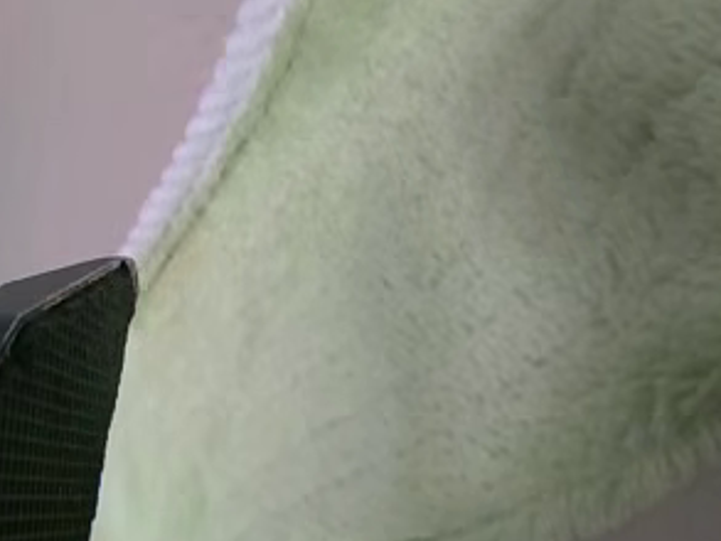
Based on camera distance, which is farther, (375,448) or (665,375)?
(375,448)

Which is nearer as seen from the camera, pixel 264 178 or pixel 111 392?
pixel 111 392

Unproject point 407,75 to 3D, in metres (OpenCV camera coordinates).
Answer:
(0.006, -0.023, 0.115)

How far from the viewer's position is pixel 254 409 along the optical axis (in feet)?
0.52

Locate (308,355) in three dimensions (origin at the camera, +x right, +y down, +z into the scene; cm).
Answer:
(-0.8, 1.2, 14.2)

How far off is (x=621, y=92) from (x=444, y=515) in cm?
5.4

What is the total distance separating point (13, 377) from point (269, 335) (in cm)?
8.4

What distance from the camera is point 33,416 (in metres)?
0.07

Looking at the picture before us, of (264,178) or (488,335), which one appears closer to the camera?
(488,335)

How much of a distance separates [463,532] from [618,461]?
2.7cm

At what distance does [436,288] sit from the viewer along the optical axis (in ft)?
0.36

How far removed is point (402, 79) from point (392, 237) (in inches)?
0.75

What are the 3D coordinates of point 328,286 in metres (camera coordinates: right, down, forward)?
(-0.004, 0.002, 0.136)

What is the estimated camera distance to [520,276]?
0.313 ft

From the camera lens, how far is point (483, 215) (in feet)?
0.33

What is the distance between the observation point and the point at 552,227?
0.298ft

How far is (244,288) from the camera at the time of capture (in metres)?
0.16

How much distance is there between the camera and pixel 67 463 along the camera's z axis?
82 mm

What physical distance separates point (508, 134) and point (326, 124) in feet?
0.14

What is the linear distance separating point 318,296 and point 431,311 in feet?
0.10

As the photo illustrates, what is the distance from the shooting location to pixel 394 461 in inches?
4.72
